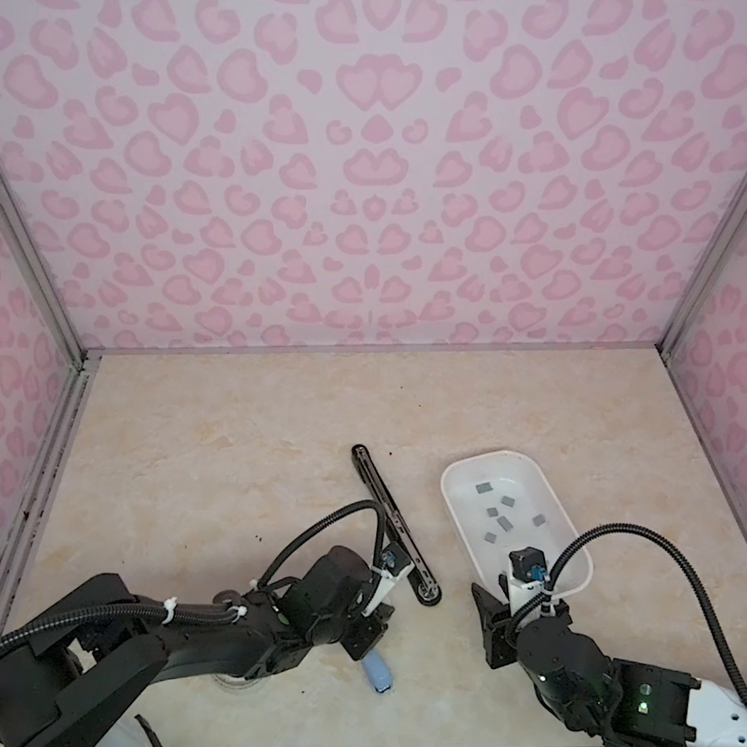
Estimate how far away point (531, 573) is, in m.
0.676
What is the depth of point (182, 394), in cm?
117.8
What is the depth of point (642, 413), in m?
1.135
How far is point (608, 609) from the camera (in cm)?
89.9
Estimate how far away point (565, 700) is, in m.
0.607
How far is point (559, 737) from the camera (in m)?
0.793
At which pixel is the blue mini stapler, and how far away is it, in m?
(380, 675), 0.813 m
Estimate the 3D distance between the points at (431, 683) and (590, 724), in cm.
24.9
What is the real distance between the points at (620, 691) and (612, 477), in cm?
50.7
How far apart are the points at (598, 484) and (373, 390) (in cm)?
42.4
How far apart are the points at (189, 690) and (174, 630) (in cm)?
38.3
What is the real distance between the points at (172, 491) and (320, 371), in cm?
35.8
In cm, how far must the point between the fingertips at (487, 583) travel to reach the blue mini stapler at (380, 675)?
18.5
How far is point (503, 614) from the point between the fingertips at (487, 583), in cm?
8.6
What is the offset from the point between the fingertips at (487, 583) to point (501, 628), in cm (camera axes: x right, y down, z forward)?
-0.9, 1.9, -10.7
